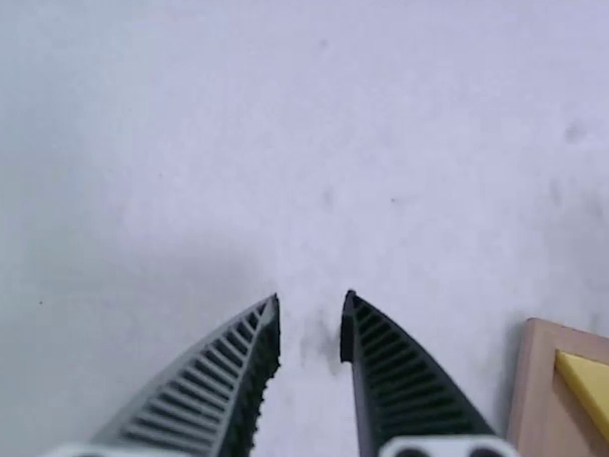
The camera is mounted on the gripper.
Can you tell how far the spot at pixel [463, 63] is from the camera? Answer in a sentence.
In this image, the depth of the spot at pixel [463, 63] is roughly 7.6 inches.
Camera-wise, the spot at pixel [359, 41] or the spot at pixel [574, 421], which is closer? Answer in a sentence.
Of the spot at pixel [359, 41] and the spot at pixel [574, 421], the camera is closer to the spot at pixel [574, 421].
Out of the spot at pixel [272, 419] and the spot at pixel [7, 19], which one is the farther away? Answer in a sentence.
Comparing the spot at pixel [7, 19] and the spot at pixel [272, 419], the more distant object is the spot at pixel [7, 19].
Compute the depth of the spot at pixel [170, 295] in camera coordinates. Answer in a sentence.
From the lens, the spot at pixel [170, 295] is about 6.6 inches away.
